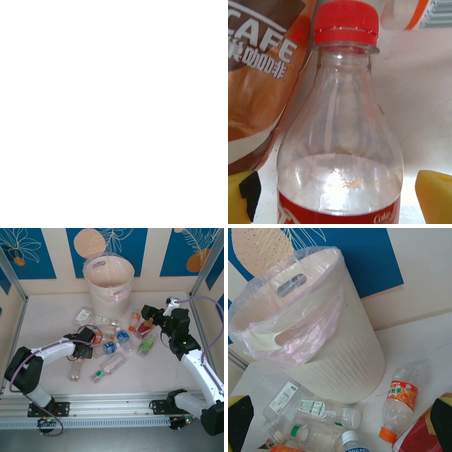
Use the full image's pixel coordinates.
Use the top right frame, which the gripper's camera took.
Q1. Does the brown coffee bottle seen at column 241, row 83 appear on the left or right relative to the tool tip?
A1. Left, no doubt.

